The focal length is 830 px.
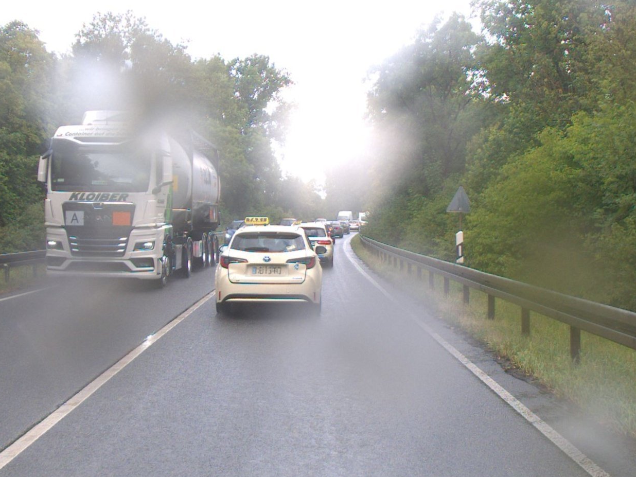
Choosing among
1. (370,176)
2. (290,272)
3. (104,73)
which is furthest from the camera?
(370,176)

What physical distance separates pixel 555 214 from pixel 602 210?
1.97 meters

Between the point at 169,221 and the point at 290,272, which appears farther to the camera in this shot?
the point at 169,221

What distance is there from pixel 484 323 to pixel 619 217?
5368 mm

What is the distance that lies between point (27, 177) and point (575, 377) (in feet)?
89.7

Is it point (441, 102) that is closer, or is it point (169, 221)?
point (169, 221)

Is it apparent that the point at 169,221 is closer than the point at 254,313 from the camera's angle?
No

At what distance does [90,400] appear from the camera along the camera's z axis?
23.5 feet

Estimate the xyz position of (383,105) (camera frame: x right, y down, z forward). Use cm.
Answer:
(353, -682, 4461)

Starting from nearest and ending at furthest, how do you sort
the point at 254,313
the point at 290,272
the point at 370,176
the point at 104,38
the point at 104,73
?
1. the point at 290,272
2. the point at 254,313
3. the point at 104,73
4. the point at 104,38
5. the point at 370,176

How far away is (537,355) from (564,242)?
884 centimetres

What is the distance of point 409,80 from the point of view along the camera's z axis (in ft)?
139

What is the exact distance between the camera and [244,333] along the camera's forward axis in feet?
38.8

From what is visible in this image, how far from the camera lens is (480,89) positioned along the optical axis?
4151cm

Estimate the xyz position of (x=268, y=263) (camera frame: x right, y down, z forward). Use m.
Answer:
(-0.76, 0.37, 12.74)

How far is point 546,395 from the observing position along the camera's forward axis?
25.1ft

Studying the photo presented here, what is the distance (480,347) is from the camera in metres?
10.5

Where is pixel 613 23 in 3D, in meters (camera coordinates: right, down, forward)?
(7.23, -5.01, 20.41)

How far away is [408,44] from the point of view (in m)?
43.5

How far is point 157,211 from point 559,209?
8.73m

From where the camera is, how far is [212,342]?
421 inches

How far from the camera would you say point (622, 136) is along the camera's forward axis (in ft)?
55.3

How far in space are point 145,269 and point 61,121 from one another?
19678mm
